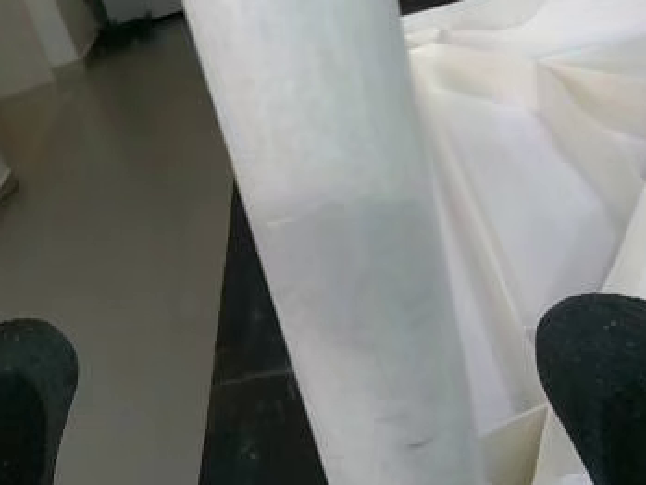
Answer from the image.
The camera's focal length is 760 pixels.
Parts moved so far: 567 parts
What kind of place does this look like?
Indoors, above a smooth grey floor

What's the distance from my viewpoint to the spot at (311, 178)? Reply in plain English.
Looking through the camera, the spot at (311, 178) is about 123 millimeters away.

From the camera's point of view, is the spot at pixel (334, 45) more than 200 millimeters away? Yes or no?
no

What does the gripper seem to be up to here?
It seems to be lining up with a long, pale, flat-sided piece, perhaps to grasp or move it.

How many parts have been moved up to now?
So far, 567 parts have been moved.

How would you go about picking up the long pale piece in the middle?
Grip it gently by its two long edges

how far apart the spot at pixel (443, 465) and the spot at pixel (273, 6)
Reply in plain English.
The estimated distance from the spot at pixel (273, 6) to the spot at pixel (443, 465) is 101 millimeters.

